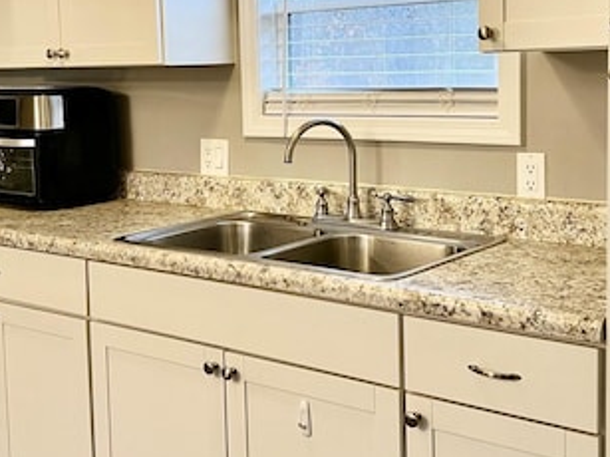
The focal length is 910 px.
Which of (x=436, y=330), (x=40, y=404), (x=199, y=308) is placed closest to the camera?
(x=436, y=330)

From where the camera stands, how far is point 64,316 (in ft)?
7.85

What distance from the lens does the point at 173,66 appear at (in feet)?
9.23

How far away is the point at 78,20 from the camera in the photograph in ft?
8.96

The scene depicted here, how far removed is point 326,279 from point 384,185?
2.34 feet

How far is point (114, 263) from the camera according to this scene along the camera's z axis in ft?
7.38

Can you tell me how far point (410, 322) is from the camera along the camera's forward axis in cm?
177

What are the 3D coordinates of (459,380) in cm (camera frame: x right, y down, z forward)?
(28, 28, 172)

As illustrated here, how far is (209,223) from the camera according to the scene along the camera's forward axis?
259 cm

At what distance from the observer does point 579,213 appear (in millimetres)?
2188

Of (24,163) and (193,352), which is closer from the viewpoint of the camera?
(193,352)

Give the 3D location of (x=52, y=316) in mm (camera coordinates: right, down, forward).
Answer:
(-674, 235, 2419)

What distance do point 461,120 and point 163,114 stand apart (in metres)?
1.05

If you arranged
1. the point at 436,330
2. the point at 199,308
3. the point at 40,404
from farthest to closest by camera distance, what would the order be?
the point at 40,404 > the point at 199,308 > the point at 436,330

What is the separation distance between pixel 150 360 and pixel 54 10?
3.98 feet

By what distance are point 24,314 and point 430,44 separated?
1331mm

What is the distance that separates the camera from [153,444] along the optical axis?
227cm

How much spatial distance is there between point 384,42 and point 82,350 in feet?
3.86

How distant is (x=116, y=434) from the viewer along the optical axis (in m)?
2.35

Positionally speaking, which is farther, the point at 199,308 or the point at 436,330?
the point at 199,308

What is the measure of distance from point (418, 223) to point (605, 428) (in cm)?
96

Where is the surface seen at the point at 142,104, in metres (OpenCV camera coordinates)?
(-0.55, -0.42, 3.03)

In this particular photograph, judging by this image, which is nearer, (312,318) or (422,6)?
(312,318)
